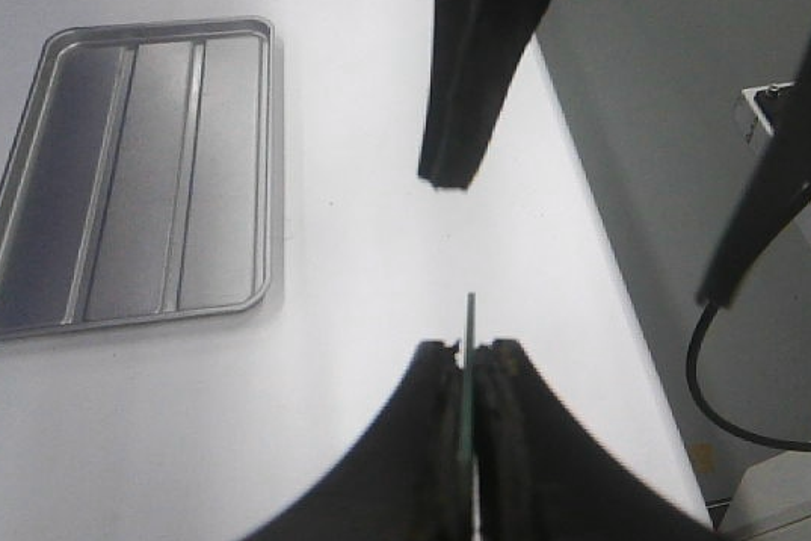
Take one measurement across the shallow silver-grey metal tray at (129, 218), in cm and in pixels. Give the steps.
Physical size ≈ 14.4 cm
Opposite edges: (3, 178), (271, 178)
Apparent size = 271 - 3 = 268 px
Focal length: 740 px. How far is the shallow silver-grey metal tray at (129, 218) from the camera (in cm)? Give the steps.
Depth = focal length × physical size / apparent size = 740 × 14.4 / 268 = 39.8 cm
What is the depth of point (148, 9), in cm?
52.6
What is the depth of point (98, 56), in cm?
48.8
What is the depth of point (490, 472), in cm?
9.1
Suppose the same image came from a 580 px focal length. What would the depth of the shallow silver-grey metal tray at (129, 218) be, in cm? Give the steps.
Depth = focal length × physical size / apparent size = 580 × 14.4 / 268 = 31.2 cm
